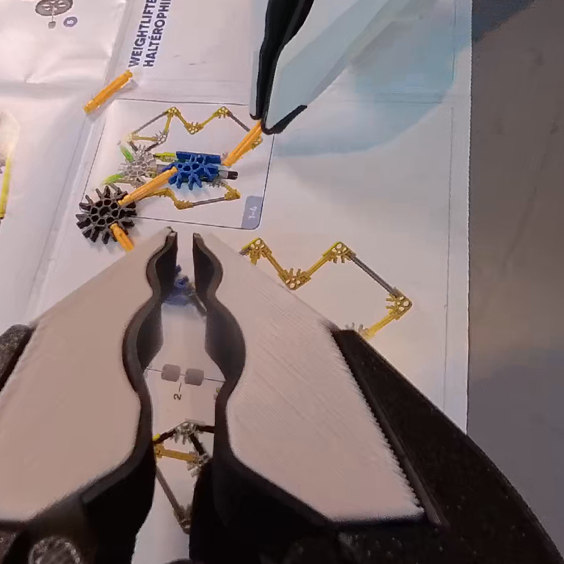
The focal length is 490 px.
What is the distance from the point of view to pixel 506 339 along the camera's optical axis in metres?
0.164

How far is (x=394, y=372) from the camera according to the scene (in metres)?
0.092

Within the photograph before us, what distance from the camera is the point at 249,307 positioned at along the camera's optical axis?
0.341 ft

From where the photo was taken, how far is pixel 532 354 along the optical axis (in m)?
0.163

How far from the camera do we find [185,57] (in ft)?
0.682

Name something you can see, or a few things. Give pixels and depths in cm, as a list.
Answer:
- white instruction sheet (12, 57): 20.9 cm

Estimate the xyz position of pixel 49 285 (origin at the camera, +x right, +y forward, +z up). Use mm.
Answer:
(-87, 169, -1)

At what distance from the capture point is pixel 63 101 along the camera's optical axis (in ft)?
0.654

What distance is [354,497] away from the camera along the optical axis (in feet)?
0.227

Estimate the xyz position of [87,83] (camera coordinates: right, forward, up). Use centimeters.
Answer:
(-8.6, 20.3, 8.7)

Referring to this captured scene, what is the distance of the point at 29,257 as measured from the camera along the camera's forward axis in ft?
0.567
